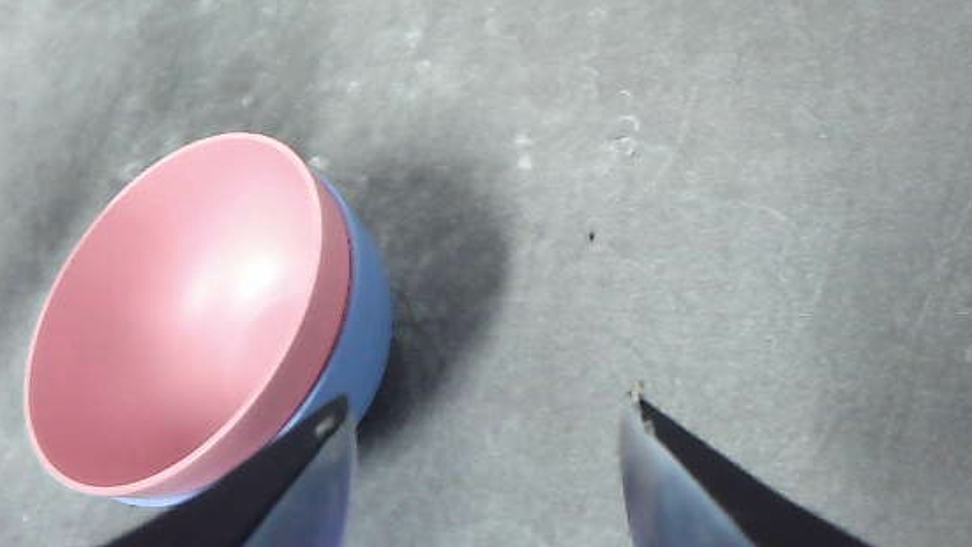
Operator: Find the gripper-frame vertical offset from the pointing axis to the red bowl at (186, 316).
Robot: down 3.4 in
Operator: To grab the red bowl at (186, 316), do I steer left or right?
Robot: left
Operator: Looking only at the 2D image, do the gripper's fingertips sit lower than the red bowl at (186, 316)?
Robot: yes
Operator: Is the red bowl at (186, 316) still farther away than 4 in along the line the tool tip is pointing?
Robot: yes
